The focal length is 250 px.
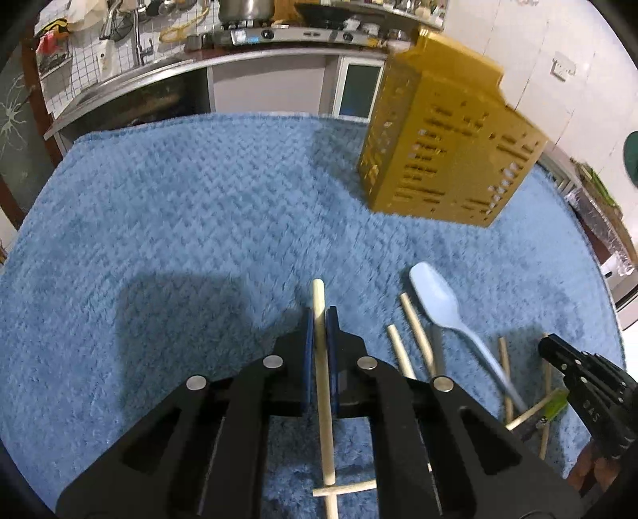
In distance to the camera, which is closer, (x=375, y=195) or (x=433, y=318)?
(x=433, y=318)

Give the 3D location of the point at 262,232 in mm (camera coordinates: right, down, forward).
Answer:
(-43, -17, 186)

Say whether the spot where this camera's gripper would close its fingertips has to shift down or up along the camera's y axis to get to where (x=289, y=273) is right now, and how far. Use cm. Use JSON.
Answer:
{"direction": "up", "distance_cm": 2.2}

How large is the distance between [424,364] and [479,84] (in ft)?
0.860

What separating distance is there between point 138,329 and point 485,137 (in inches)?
11.38

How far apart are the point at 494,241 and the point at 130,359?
1.131 ft

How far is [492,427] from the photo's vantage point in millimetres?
40

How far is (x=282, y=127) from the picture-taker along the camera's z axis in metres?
0.283

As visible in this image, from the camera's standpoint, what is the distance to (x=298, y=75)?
0.876 metres

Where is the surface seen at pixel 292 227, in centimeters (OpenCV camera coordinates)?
(-2.1, -2.1, 19.2)

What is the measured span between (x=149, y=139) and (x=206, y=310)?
0.882ft

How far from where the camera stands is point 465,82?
0.540ft

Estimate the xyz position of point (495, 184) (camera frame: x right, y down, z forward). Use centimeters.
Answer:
(16.7, -6.7, 18.2)

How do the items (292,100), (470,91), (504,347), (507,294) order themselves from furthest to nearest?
(292,100) > (507,294) > (504,347) > (470,91)

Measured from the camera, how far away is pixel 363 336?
150 millimetres

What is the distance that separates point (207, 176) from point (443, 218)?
0.237 metres

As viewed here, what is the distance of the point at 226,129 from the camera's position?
0.888 feet

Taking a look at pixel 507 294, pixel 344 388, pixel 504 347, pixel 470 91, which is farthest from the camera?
pixel 507 294

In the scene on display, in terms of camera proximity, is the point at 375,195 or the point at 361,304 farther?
the point at 375,195

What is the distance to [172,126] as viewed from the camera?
0.269m

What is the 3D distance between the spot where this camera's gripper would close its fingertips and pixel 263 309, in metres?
0.041

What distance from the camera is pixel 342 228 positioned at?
199 millimetres

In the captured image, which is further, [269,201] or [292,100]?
[292,100]

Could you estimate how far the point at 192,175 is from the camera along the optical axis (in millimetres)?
215

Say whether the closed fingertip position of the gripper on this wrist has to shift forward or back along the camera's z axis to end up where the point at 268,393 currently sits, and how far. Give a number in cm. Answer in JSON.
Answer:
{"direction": "back", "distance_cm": 6.9}

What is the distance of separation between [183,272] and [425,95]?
0.672ft

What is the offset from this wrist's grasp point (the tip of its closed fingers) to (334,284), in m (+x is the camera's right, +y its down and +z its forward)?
(0.011, -0.014, 0.038)
